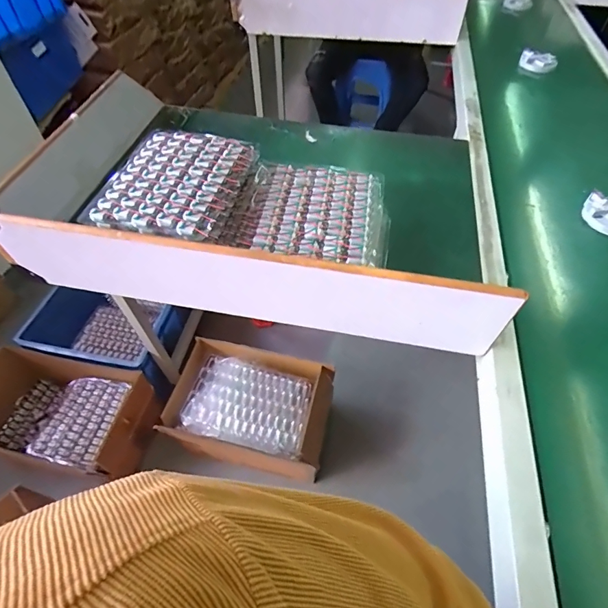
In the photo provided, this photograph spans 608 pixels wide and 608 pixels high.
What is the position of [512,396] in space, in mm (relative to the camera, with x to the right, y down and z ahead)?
(285, 126, 529)

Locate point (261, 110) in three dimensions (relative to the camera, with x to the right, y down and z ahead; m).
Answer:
(-0.190, -0.860, 1.722)

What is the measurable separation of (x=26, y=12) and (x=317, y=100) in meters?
1.339

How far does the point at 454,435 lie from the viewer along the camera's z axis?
126.6 centimetres

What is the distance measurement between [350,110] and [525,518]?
7.616 ft

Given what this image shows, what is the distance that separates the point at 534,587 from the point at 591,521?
89.4 centimetres

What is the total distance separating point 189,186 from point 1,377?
1146 mm

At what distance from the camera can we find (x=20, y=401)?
1.201m

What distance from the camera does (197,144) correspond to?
2.160ft

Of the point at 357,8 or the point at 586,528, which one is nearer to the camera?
the point at 586,528

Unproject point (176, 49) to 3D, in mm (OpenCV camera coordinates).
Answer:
(-722, -1434, 2189)

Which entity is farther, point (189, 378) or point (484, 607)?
point (189, 378)

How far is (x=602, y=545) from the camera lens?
100.5cm

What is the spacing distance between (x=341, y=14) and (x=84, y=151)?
108.5cm

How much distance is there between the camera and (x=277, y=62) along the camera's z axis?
187.4cm

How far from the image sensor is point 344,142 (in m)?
0.953

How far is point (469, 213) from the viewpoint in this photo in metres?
0.783

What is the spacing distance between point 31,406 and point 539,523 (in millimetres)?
1361

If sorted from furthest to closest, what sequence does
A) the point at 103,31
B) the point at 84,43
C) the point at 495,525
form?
1. the point at 84,43
2. the point at 103,31
3. the point at 495,525

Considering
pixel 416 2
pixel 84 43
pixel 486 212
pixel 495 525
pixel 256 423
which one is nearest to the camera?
pixel 495 525

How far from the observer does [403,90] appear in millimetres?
1963

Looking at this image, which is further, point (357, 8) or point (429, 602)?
point (357, 8)

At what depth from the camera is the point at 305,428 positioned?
1.034 m
